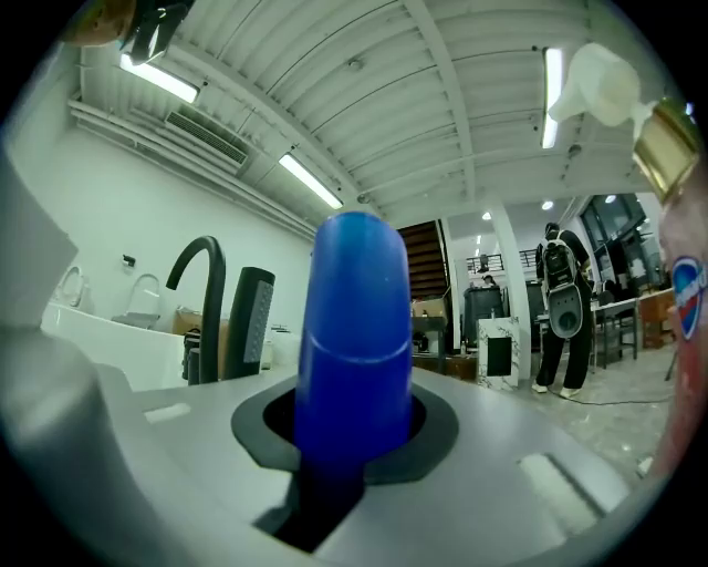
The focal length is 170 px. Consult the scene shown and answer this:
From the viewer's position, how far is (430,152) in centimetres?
174.5

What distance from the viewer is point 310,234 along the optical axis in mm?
3337

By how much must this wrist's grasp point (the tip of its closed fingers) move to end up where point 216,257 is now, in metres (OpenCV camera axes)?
(-0.184, -0.085, 0.088)

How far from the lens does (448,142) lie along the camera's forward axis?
1555 millimetres

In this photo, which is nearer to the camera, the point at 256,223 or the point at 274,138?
the point at 274,138

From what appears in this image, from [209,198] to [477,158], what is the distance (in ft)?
12.77

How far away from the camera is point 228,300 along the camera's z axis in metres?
2.13

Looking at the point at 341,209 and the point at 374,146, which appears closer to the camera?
the point at 374,146

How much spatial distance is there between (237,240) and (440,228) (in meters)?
3.79

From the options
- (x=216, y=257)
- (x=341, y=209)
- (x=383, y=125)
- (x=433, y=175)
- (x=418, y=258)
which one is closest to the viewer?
(x=216, y=257)

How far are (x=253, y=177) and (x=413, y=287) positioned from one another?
158.57 inches

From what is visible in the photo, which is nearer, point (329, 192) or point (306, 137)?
point (306, 137)

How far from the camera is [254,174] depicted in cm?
216.3

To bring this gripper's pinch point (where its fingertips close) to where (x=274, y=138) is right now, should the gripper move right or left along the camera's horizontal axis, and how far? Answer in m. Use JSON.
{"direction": "left", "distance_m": 0.984}

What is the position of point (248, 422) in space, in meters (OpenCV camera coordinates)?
(-0.042, 0.057, 0.049)

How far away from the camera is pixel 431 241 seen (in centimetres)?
328.1

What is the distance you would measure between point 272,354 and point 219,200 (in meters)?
2.51

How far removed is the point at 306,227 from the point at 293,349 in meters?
2.19

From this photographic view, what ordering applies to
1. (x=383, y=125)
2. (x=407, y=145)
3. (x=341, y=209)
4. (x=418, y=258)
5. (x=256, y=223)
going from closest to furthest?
(x=383, y=125), (x=407, y=145), (x=256, y=223), (x=341, y=209), (x=418, y=258)

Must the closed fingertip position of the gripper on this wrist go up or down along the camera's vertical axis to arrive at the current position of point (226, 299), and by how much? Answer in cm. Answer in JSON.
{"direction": "down", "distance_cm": 22.6}

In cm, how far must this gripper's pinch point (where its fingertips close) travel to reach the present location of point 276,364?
264.0

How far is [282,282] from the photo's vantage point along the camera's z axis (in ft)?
9.59

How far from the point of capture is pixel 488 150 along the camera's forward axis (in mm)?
1478

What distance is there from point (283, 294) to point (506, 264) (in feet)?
11.74

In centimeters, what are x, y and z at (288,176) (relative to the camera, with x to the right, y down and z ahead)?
(-100.6, -160.7, 226.1)

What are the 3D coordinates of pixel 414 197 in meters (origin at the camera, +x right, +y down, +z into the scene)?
(1.038, -1.408, 2.593)

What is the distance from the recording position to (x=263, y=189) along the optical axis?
8.221ft
